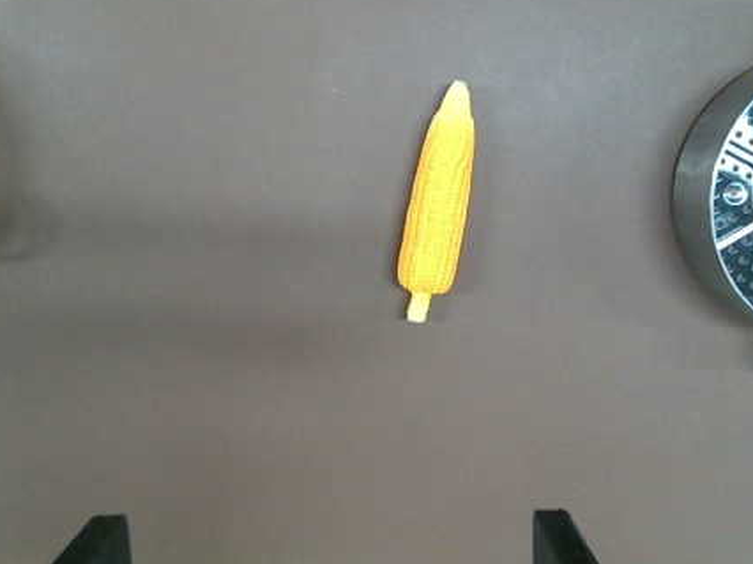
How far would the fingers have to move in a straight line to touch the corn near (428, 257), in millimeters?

The gap is 420 mm.

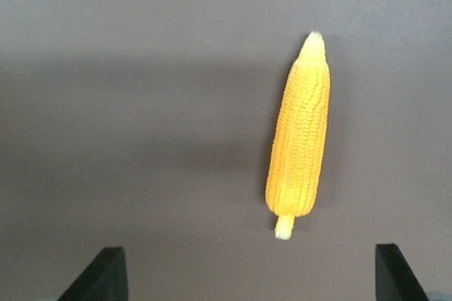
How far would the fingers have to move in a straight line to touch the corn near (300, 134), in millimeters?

The gap is 223 mm.

